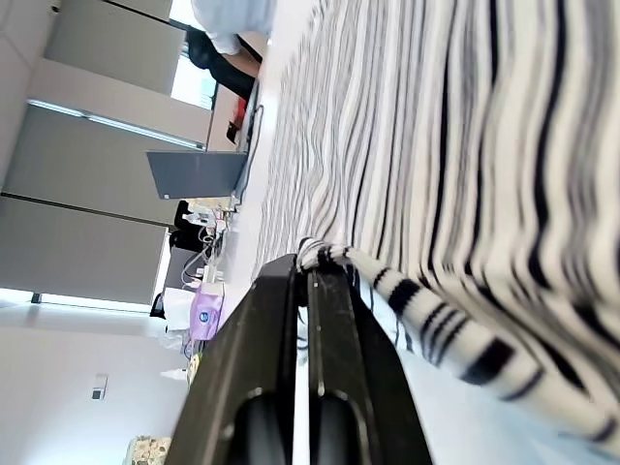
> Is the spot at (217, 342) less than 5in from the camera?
yes
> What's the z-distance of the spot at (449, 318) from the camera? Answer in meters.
0.089m, roughly.
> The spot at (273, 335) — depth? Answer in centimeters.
It's about 6.0cm away.
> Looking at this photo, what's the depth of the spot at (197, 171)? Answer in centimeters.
I'd estimate 74.4cm.
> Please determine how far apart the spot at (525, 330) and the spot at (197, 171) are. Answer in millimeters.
It comes to 779mm.
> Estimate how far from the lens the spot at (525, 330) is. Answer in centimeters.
Approximately 8.3cm.
